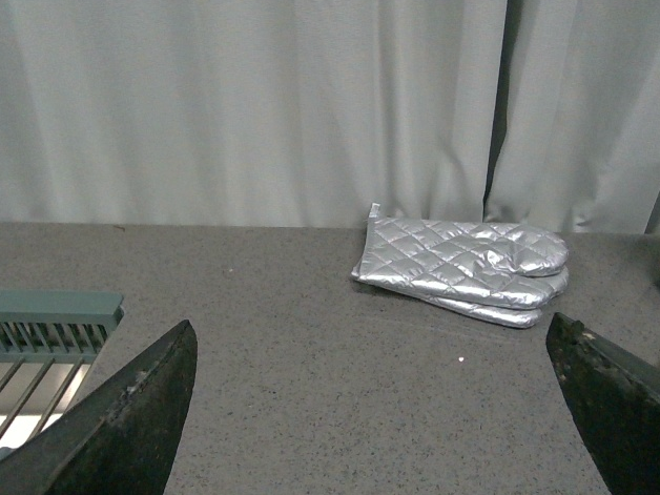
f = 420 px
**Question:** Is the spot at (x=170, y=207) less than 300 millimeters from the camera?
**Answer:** No

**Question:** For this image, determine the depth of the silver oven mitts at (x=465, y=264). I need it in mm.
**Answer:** Around 514 millimeters

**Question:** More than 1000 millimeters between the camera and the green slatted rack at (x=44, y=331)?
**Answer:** No

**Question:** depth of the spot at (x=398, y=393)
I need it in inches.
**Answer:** Around 15.4 inches

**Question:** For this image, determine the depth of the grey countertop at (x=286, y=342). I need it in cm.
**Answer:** Around 44.4 centimeters

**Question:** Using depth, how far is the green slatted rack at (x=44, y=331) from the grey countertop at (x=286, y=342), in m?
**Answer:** Around 0.279 meters

